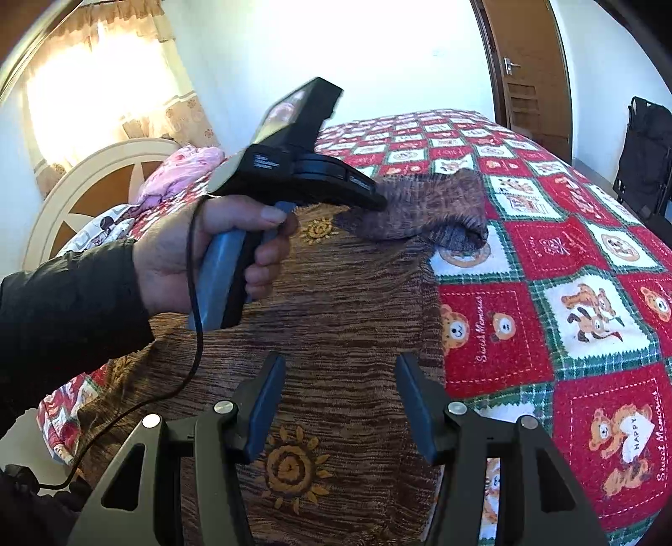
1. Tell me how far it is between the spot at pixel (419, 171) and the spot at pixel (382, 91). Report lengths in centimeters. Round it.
About 198 centimeters
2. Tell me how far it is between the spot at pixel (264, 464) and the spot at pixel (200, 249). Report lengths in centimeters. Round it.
About 14 centimeters
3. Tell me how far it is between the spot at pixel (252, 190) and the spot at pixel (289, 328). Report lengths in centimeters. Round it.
About 11 centimeters
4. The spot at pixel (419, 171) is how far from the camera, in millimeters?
About 390 millimeters
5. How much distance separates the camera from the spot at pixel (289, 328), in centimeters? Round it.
About 20 centimeters
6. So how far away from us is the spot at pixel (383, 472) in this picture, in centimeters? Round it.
About 11 centimeters
